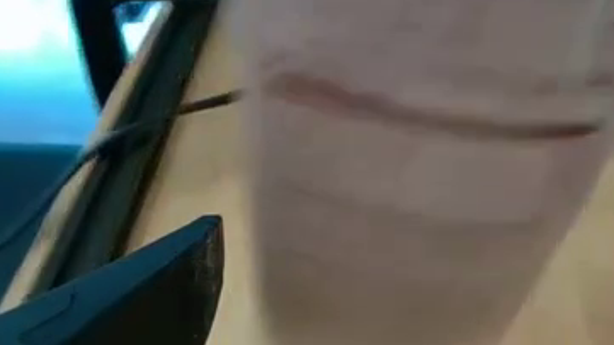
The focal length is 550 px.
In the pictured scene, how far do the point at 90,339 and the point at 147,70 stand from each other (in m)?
0.243

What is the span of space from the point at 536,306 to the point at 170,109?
7.60 inches

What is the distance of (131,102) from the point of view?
0.904 feet

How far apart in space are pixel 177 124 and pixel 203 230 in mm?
195

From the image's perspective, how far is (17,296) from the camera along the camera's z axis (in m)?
0.208

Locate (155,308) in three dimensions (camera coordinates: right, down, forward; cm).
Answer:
(-2.1, 1.9, 8.3)

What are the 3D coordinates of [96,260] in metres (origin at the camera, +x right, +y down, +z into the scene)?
(-0.078, 0.033, 0.219)

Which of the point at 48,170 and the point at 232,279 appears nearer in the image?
the point at 232,279

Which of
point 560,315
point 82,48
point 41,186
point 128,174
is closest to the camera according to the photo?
point 560,315

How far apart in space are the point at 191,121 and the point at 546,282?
0.188 metres

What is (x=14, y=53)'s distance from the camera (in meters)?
1.707

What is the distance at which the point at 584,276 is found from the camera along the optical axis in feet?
0.775

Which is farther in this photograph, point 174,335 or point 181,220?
point 181,220

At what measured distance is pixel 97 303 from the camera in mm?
72

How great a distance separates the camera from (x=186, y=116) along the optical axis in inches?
11.43

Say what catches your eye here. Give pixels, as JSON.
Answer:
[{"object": "box", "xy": [470, 87]}]

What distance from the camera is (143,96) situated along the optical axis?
11.09 inches

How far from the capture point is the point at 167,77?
0.962ft
